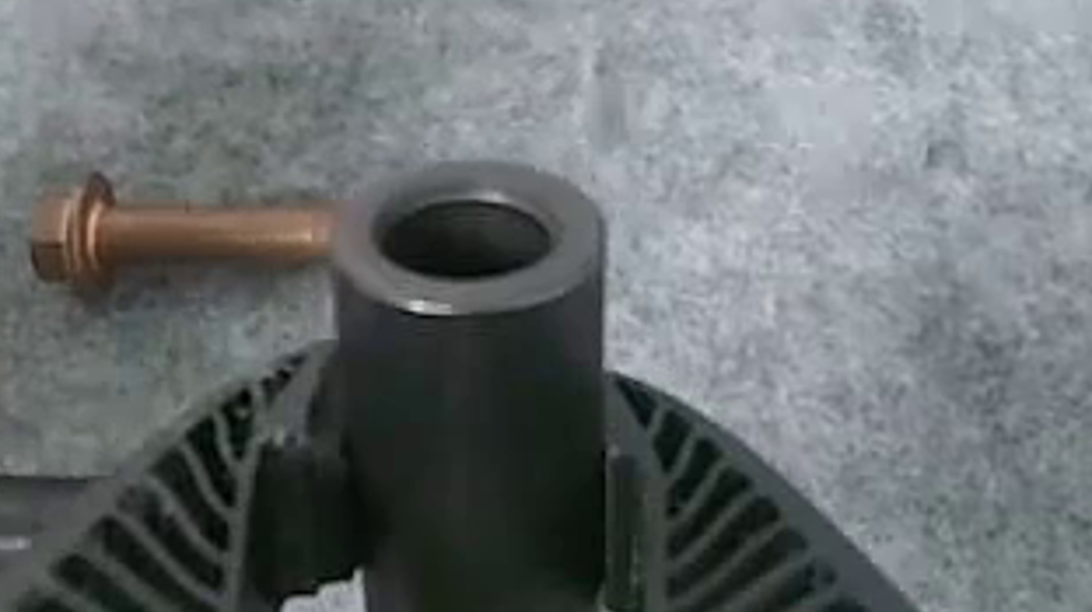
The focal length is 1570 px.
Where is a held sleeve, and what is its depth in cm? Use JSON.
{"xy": [467, 358], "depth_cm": 10.8}
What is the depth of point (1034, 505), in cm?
23.0
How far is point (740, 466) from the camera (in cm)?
11.4
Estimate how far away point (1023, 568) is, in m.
0.227
